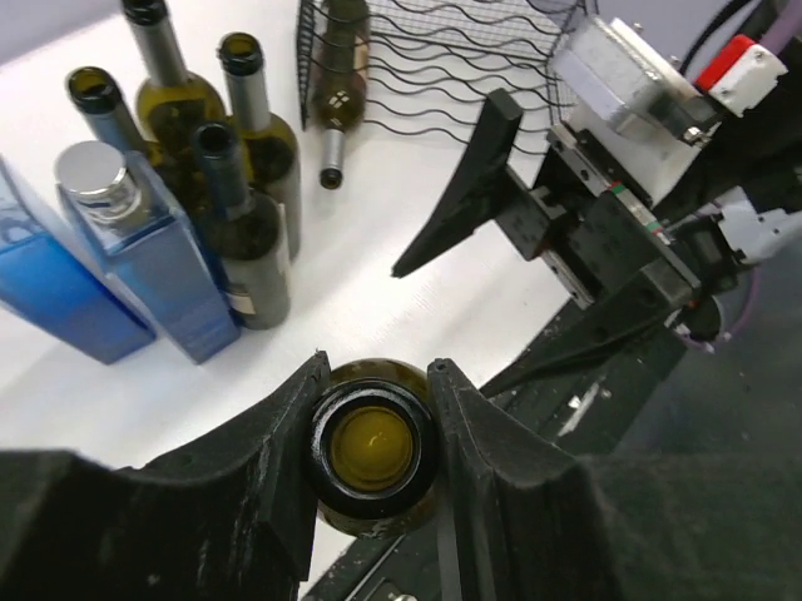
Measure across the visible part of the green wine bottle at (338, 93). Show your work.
Actual span ≈ 6.3 cm
Opposite edges: (314, 92), (365, 96)
Apparent span = √((365 - 314)² + (96 - 92)²) = 51 px
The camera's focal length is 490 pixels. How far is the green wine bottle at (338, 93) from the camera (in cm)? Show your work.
Depth = focal length · actual span / apparent span = 490 · 6.3 / 51 = 60.5 cm
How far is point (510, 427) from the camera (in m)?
0.088
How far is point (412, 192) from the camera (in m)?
0.655
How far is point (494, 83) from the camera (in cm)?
74.2
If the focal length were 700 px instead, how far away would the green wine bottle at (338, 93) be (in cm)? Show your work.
Depth = focal length · actual span / apparent span = 700 · 6.3 / 51 = 86.5 cm
